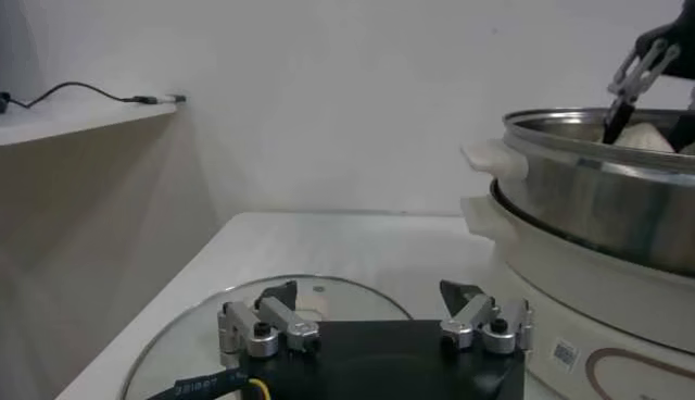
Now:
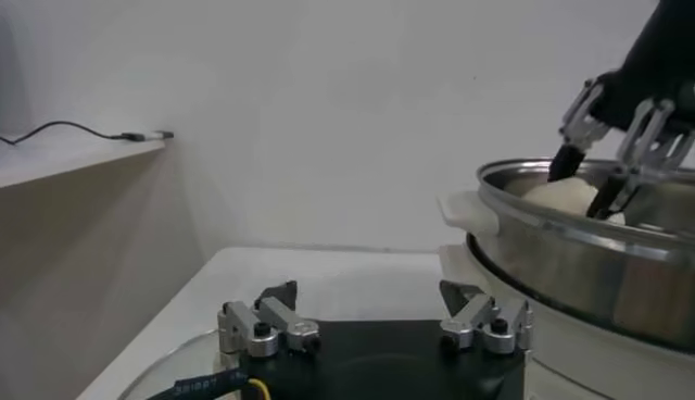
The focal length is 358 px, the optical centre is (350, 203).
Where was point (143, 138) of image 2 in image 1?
[156, 101]
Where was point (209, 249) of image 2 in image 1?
[224, 214]
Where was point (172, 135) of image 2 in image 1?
[184, 99]
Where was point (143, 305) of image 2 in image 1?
[162, 271]
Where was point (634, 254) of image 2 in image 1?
[679, 184]
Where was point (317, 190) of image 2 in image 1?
[332, 153]
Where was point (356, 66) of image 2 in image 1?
[372, 22]
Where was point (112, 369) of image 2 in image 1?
[137, 321]
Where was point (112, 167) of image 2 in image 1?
[125, 133]
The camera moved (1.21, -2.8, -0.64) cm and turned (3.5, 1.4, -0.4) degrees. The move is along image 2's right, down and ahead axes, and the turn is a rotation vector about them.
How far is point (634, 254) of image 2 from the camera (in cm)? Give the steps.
Match in image 1: (679, 184)
Lens distortion: small
Without the rotation = (679, 184) rotated by (-3.5, -1.4, 0.4) degrees = (663, 208)
Shift in y = 208 - 254 = -46 px
Pixels from centre = 208 - 203 = 5 px
Depth = (focal length * move down - pixels from centre * move ahead) / shift = (358 * (-2.8) - 5 * (-0.64)) / (-46) = (-1002.4 - (-3.2)) / (-46) = -999.2 / (-46) = 21.7 cm
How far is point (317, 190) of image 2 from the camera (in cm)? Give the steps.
Match in image 1: (332, 153)
Lens distortion: small
Without the rotation = (332, 153) rotated by (-3.5, -1.4, 0.4) degrees = (324, 175)
Shift in y = 175 - 190 = -15 px
Pixels from centre = 175 - 203 = -28 px
Depth = (focal length * move down - pixels from centre * move ahead) / shift = (358 * (-2.8) - (-28) * (-0.64)) / (-15) = (-1002.4 - 17.92) / (-15) = -1020.32 / (-15) = 68.0 cm
